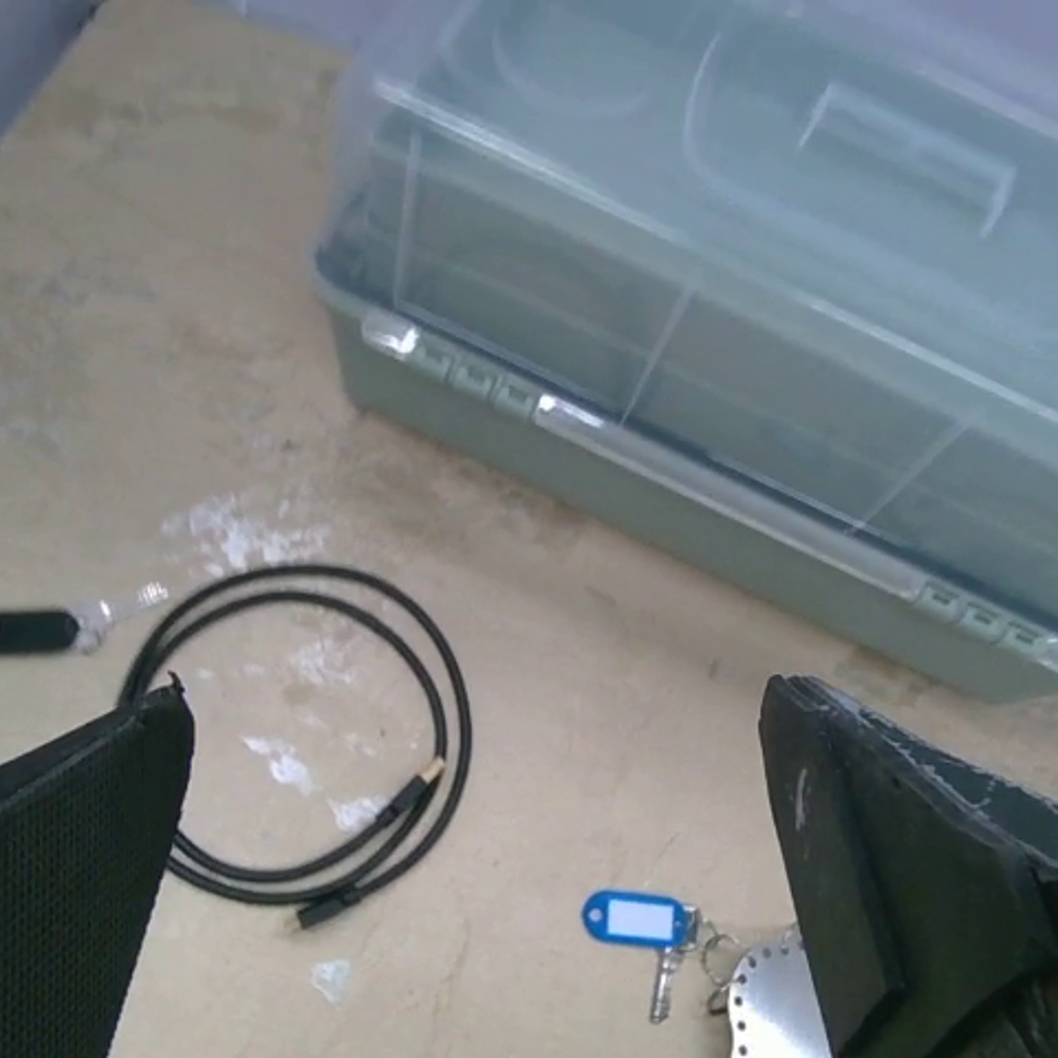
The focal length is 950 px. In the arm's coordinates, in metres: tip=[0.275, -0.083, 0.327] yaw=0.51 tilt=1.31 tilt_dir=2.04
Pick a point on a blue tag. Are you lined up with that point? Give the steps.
Blue tag: pixel (640, 920)
Going straight down, the gripper lands at: (398, 898)
Gap right in the image ≈ 0.111 m
Gap up in the image ≈ -0.007 m
Image right, in the arm's axes = (cos(yaw), sin(yaw)) = (cos(0.51), sin(0.51)) = (0.873, 0.488)
Image up, in the arm's axes = (-sin(yaw), cos(yaw)) = (-0.488, 0.873)
Move = gap right × image right + gap up × image up = 0.111 × (0.873, 0.488) + (-0.007) × (-0.488, 0.873) = (0.100, 0.048) m
Target = tip + move = (0.275, -0.083) + (0.100, 0.048) = (0.375, -0.035) m
Distance to move = √(0.100² + 0.048²) = 0.111 m
Lined up (within 0.02 m)? 0.111 ≥ 0.02, so no
